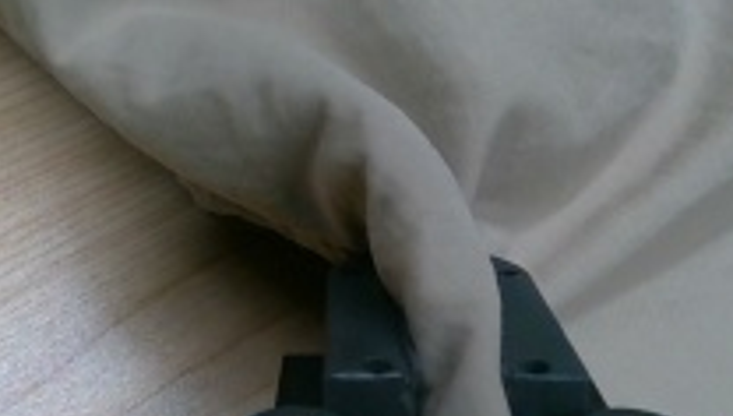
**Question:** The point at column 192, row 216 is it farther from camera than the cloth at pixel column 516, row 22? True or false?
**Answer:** True.

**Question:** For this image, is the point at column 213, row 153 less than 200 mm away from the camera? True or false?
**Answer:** True.

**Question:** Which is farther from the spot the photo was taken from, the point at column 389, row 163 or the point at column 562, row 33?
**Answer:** The point at column 562, row 33.

